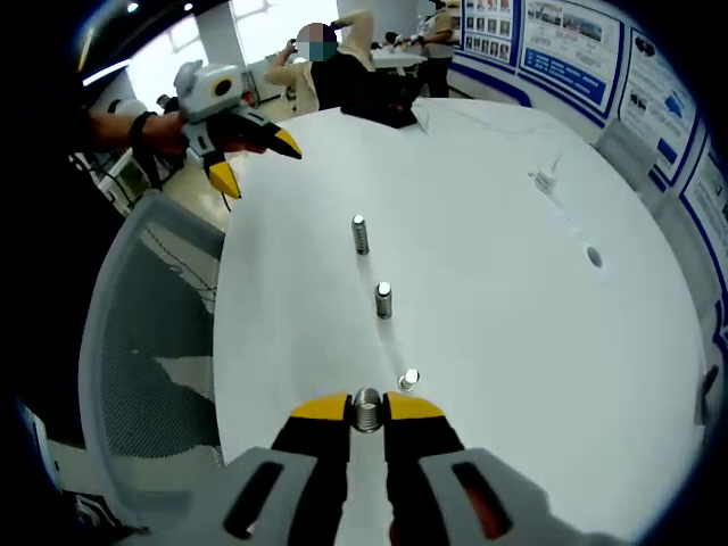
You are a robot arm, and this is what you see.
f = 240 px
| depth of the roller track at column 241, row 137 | not in the image |
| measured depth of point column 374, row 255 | 11.8 inches |
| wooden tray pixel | not in frame |
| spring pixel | column 366, row 412 |
